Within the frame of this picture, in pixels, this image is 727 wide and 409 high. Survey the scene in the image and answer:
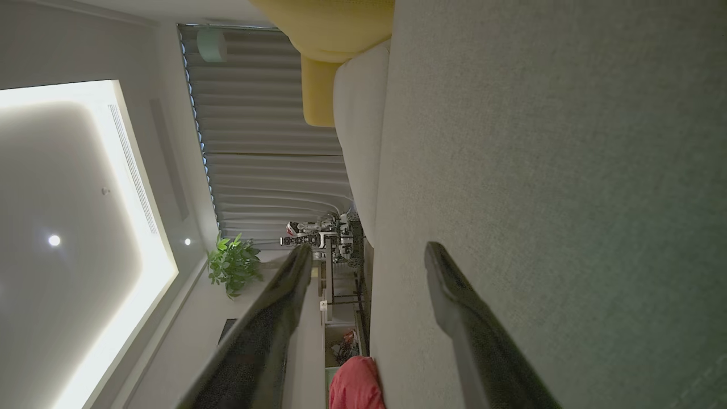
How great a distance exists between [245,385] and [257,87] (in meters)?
4.07

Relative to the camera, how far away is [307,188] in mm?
4193

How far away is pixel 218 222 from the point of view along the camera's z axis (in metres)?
4.30

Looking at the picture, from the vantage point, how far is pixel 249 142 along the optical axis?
149.11 inches

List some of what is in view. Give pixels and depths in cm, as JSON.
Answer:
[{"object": "garment", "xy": [355, 386], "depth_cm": 48.6}]

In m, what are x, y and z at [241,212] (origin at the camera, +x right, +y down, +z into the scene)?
(-1.856, -0.237, 4.249)

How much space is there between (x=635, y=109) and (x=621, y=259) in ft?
0.19

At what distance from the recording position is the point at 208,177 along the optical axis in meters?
3.96

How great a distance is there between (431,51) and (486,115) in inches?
4.01

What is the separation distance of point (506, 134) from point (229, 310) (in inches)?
150.70

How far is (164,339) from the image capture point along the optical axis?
3.02 metres

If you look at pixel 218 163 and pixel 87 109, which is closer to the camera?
pixel 87 109

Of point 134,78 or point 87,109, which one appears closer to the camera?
point 87,109

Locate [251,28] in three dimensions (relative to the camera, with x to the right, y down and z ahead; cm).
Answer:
(-128.6, -229.5, 315.6)

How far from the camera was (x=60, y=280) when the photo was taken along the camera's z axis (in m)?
2.17

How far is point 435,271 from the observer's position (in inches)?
3.62

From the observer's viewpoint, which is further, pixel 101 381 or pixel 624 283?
pixel 101 381

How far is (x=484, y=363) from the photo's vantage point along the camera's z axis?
0.209 feet
